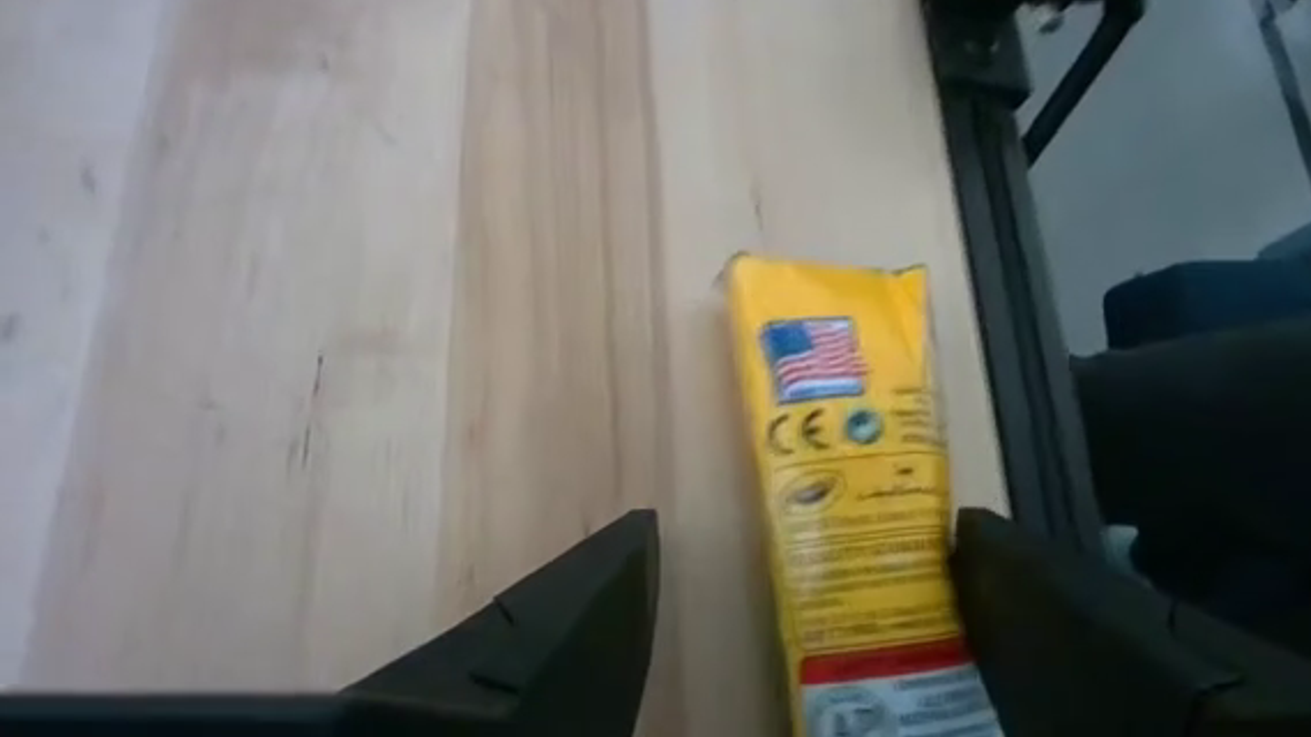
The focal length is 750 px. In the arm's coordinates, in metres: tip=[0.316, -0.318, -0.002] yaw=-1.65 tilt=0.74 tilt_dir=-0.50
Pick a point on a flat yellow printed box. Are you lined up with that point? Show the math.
Flat yellow printed box: pixel (858, 558)
Going straight down, the gripper lands at: (812, 535)
Offset right in the image ≈ 0.002 m
Offset up in the image ≈ -0.004 m
Image right, in the arm's axes = (cos(yaw), sin(yaw)) = (cos(-1.65), sin(-1.65)) = (-0.079, -0.997)
Image up, in the arm's axes = (-sin(yaw), cos(yaw)) = (0.997, -0.079)
Move = offset right × image right + offset up × image up = 0.002 × (-0.079, -0.997) + (-0.004) × (0.997, -0.079) = (-0.004, -0.002) m
Target = tip + move = (0.316, -0.318) + (-0.004, -0.002) = (0.312, -0.320) m
Distance to move = √((-0.004)² + (-0.002)²) = 0.004 m
Lined up (within 0.02 m)? 0.004 < 0.02, so yes
